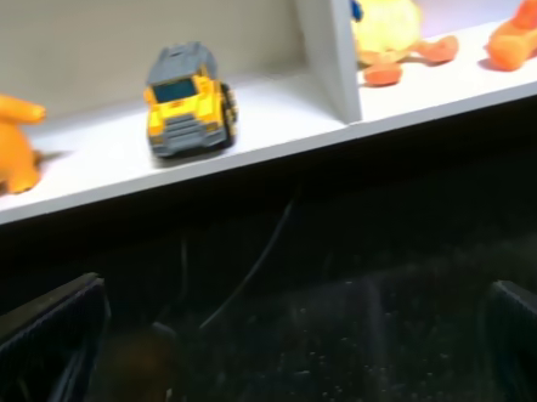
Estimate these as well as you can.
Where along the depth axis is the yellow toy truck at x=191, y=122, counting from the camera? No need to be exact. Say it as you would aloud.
Twenty-eight centimetres.
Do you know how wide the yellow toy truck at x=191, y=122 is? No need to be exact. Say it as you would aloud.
Seven centimetres.
